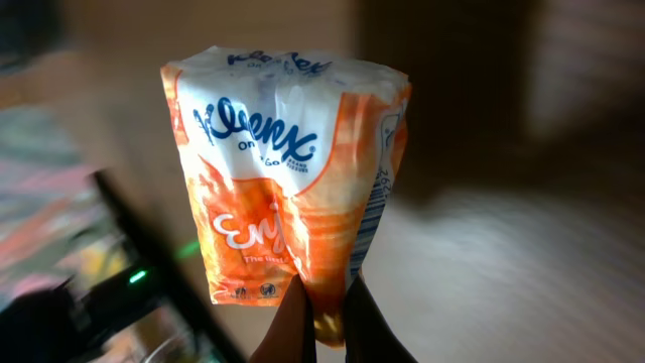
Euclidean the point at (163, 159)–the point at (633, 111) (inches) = 11
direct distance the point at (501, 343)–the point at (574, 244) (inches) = 2
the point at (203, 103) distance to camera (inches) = 3
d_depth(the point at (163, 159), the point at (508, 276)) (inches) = 7
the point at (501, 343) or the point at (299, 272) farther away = point at (501, 343)
